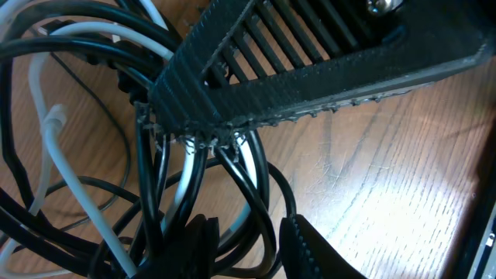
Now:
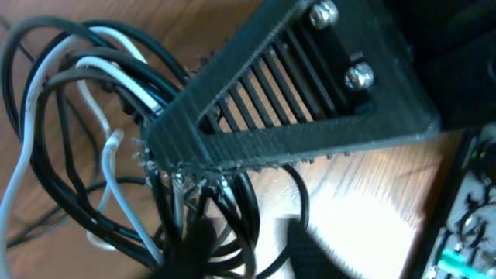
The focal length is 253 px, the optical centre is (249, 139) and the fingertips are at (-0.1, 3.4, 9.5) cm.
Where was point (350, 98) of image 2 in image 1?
[375, 29]
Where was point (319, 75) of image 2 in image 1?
[335, 6]
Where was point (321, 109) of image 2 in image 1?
[340, 47]
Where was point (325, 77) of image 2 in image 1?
[342, 8]
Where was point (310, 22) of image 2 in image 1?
out of view
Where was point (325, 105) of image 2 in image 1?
[345, 41]
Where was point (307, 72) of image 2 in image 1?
[320, 5]
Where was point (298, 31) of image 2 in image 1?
out of view
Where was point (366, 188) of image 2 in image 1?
[407, 154]
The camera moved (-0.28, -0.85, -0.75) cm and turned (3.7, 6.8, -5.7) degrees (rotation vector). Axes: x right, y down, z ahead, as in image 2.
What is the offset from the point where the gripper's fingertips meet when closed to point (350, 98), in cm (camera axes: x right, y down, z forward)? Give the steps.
Match in image 1: (375, 29)
Lens distortion: small
Without the rotation = (375, 29) rotated by (-3.7, -6.8, 5.7) degrees = (346, 63)
Disparity in y = 63 - 98 = -35 px
Pixels from centre = 63 - 139 = -76 px
Depth = (focal length * move down - pixels from centre * move ahead) / disparity = (253 * (-0.85) - (-76) * (-0.75)) / (-35) = (-215.05 - 57) / (-35) = -272.05 / (-35) = 7.8 cm
Right of the camera = (x - centre x) * depth / focal length = (350 - 249) * 7.8 / 253 = 3.1 cm
Down from the camera = (y - centre y) * depth / focal length = (98 - 139) * 7.8 / 253 = -1.3 cm
Offset = (right, down, depth) - fingertips = (3.1, -1.3, 7.8) - (-0.1, 3.4, 9.5) = (3.2, -4.7, -1.7) cm
Would the fingertips close on that exact spot? no
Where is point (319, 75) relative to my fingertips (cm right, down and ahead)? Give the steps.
Match in image 1: (335, 6)
Lens distortion: small
Without the rotation = (335, 6) rotated by (-3.7, -6.8, 5.7) degrees = (312, 37)
Disparity in y = 37 - 75 = -38 px
Pixels from centre = 37 - 139 = -102 px
Depth = (focal length * move down - pixels from centre * move ahead) / disparity = (253 * (-0.85) - (-102) * (-0.75)) / (-38) = (-215.05 - 76.5) / (-38) = -291.55 / (-38) = 7.7 cm
Right of the camera = (x - centre x) * depth / focal length = (319 - 249) * 7.7 / 253 = 2.1 cm
Down from the camera = (y - centre y) * depth / focal length = (75 - 139) * 7.7 / 253 = -1.9 cm
Offset = (right, down, depth) - fingertips = (2.1, -1.9, 7.7) - (-0.1, 3.4, 9.5) = (2.2, -5.3, -1.8) cm
Would the fingertips close on that exact spot? no
